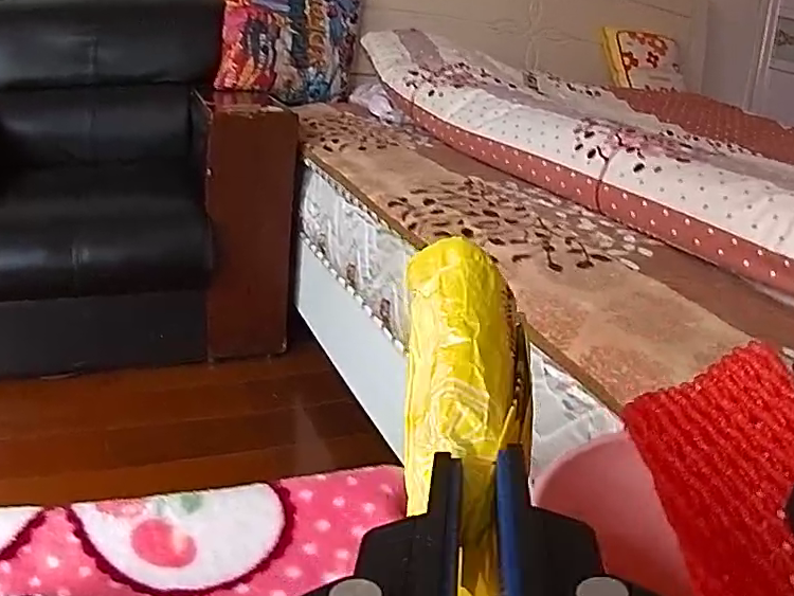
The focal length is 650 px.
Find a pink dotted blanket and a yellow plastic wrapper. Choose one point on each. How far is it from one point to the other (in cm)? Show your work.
Pink dotted blanket: at (284, 557), depth ≈ 30.3 cm
Yellow plastic wrapper: at (464, 387), depth ≈ 13.6 cm
Offset in the image plane ≈ 14.7 cm
Depth offset = 30.3 - 13.6 = 16.7 cm
Straight-line distance = sqrt(offset in the image plane^2 + depth offset^2) = sqrt(14.7^2 + 16.7^2) = 22.2 cm
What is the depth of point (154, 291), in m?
1.186
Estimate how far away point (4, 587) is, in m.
0.233
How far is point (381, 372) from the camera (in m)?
1.037
